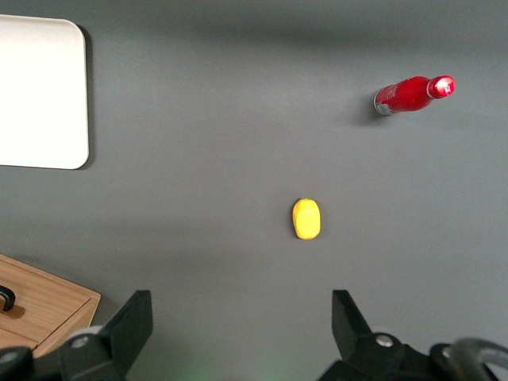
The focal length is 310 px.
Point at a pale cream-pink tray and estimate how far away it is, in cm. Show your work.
Location: (39, 90)
Opposite edges: (46, 18), (46, 167)
Apparent size = 167 − 18 = 149 px
Physical size ≈ 26.7 cm
Distance from the camera = focal length × physical size ÷ apparent size = 310 × 26.7 ÷ 149 = 55.6 cm
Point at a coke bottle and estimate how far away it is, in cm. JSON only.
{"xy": [408, 94], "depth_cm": 45.7}
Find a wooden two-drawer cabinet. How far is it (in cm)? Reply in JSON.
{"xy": [39, 306], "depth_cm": 53.3}
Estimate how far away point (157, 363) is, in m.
0.66
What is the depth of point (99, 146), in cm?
58.0
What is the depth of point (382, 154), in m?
0.59
